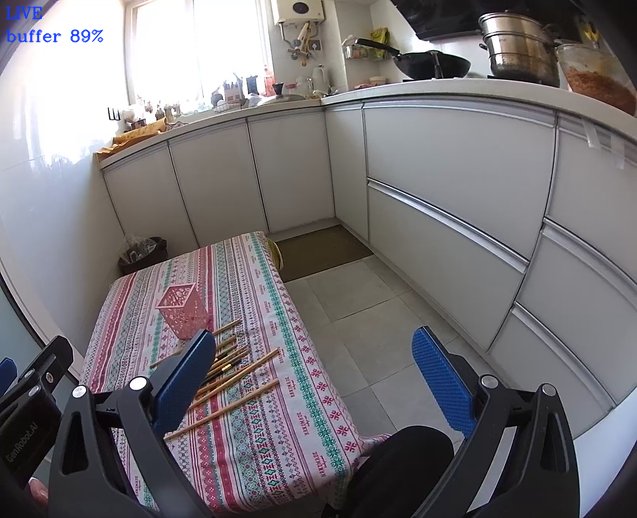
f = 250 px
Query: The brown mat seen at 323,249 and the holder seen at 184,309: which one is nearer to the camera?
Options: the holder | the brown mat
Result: the holder
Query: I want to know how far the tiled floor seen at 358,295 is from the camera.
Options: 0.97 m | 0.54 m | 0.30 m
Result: 0.97 m
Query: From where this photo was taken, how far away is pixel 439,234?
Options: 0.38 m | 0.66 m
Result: 0.66 m
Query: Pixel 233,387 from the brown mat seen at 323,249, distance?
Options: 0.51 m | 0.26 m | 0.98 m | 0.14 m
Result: 0.98 m
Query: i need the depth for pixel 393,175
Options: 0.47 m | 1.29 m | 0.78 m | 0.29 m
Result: 0.78 m
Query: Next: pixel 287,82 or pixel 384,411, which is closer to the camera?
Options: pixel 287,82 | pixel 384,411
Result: pixel 384,411
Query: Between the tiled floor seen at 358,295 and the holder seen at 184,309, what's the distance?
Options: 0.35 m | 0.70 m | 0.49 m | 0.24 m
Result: 0.70 m
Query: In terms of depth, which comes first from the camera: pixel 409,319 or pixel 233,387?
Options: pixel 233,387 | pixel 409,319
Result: pixel 233,387
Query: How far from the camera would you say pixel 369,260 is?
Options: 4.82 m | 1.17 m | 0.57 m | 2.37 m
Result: 1.17 m
